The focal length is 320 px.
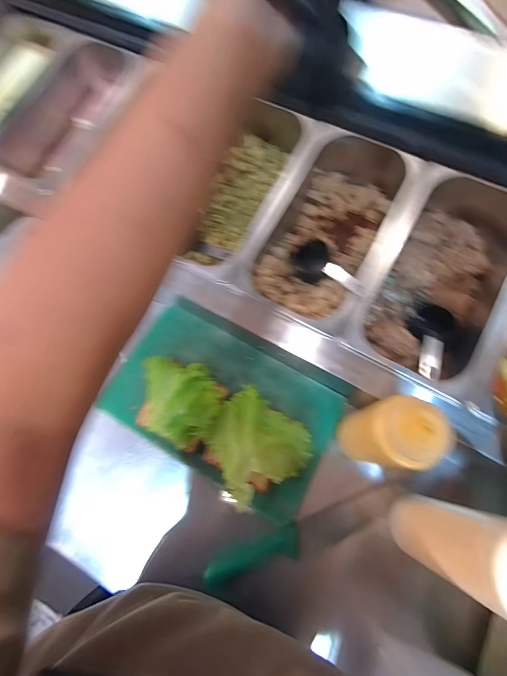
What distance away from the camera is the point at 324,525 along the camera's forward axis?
0.45 metres

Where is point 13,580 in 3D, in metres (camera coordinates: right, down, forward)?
(-0.091, 0.092, 0.123)

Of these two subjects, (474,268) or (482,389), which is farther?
(474,268)

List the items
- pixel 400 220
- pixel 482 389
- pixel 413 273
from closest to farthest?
pixel 482 389
pixel 400 220
pixel 413 273

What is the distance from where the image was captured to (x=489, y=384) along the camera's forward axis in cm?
41.3

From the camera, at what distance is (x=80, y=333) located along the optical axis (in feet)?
0.46

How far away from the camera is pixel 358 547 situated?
43.7cm

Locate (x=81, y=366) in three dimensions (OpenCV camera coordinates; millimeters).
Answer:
(-77, 13, 145)

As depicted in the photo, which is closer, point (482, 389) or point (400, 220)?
point (482, 389)

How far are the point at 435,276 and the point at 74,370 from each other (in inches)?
20.63

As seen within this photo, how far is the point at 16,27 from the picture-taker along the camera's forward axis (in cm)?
68.6

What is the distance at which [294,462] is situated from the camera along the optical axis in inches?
17.17

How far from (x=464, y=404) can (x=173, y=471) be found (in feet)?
1.35

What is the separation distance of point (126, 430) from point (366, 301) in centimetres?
40.4

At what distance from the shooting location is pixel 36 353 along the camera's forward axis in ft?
0.44

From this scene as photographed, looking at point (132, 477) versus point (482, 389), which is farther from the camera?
point (132, 477)

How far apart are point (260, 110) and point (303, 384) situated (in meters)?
0.47

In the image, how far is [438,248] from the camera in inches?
20.30

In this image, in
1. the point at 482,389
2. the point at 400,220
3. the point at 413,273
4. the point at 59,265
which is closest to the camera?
the point at 59,265

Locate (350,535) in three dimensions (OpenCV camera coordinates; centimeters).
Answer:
(13.3, 27.1, 44.4)

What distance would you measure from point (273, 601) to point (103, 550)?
0.798 feet

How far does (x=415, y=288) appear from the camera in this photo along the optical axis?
516 mm

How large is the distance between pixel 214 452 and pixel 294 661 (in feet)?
0.84
